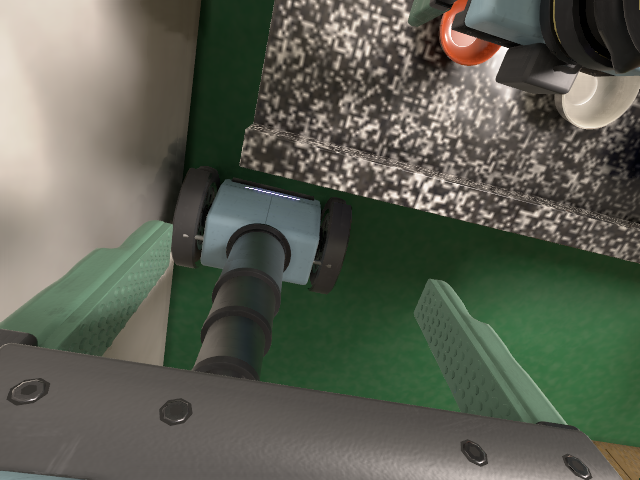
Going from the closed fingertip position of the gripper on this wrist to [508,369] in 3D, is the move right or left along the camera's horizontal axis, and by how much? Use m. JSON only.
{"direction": "right", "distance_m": 0.065}

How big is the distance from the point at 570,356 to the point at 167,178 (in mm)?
2076

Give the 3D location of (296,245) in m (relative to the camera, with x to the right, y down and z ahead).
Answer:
(-0.072, 0.017, 1.063)

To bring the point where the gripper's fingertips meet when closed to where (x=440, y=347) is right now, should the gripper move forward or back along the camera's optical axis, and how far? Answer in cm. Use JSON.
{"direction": "back", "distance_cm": 1.9}

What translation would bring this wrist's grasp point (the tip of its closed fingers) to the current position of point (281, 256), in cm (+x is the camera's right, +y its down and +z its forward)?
(-10.2, 3.3, 83.4)

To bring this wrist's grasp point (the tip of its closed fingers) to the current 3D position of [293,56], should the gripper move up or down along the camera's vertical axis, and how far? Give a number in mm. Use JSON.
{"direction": "up", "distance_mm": 213}

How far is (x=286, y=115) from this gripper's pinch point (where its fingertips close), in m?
0.30

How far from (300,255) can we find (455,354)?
3.151ft

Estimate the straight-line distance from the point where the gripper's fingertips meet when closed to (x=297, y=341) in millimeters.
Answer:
1600

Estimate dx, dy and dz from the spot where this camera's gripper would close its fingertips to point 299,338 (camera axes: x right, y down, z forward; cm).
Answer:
(-9.1, 46.0, 151.8)

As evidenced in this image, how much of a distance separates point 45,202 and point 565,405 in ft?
8.16

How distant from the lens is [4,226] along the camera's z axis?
0.50 m

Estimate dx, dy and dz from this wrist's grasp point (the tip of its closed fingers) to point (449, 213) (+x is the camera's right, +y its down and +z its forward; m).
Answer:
(0.155, -0.044, 0.243)

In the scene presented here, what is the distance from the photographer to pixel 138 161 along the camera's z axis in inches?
35.54

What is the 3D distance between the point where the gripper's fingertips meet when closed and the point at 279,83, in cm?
30.4

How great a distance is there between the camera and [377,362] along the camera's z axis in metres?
1.75

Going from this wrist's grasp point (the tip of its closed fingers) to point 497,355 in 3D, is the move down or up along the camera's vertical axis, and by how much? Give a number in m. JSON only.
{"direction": "down", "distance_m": 0.023}

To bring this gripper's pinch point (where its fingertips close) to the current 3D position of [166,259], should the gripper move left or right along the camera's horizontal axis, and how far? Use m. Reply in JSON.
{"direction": "left", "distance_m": 0.055}

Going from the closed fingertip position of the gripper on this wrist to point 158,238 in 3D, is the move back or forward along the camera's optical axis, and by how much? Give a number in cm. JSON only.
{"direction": "back", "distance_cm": 2.6}

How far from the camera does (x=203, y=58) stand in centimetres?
117.3
